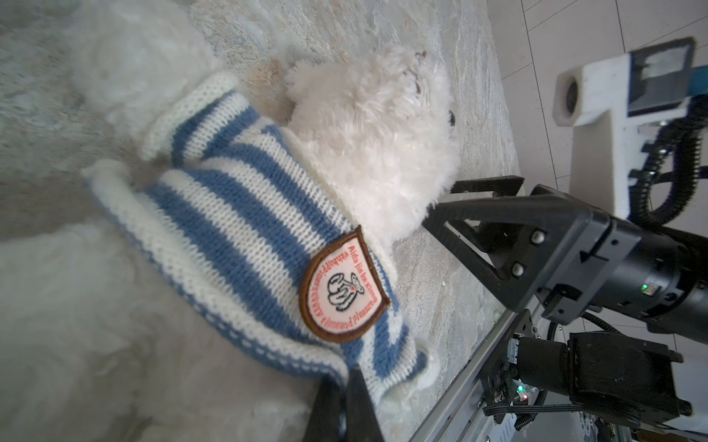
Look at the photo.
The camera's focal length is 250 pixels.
**Question:** Estimate the extra distance from the camera to pixel (x=66, y=155) compared with pixel (x=357, y=309). I need it in centimetres. Digits only.
**Answer:** 2.2

**Question:** Pixel (x=497, y=52) and pixel (x=321, y=402): which of them is farther from the lens?
**Answer:** pixel (x=497, y=52)

**Question:** Camera-to-pixel (x=475, y=142) range (centimetres)? Digits only.
**Answer:** 40.4

**Question:** distance from pixel (x=357, y=309) to pixel (x=66, y=155) (centimetres)? Digits only.
**Answer:** 14.6

**Question:** Work out how far pixel (x=313, y=175) is from the camera's viewpoint. I need it in centimetres. Digits only.
**Answer:** 10.0

**Question:** Estimate how far from the lens pixel (x=243, y=217) is. I need it in centimetres. Digits only.
**Answer:** 8.4

**Question:** If you stretched a string from pixel (x=497, y=52) straight to pixel (x=321, y=402), how long would it be (centimetres)? Digits only.
**Answer:** 75.5

